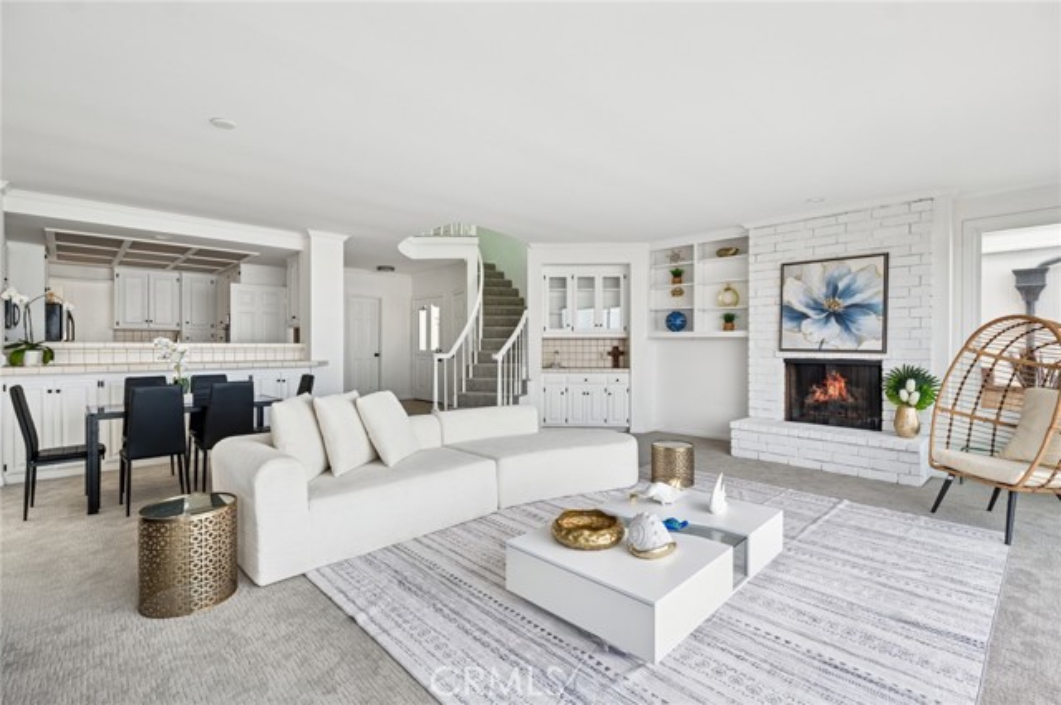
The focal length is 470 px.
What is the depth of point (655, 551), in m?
2.210
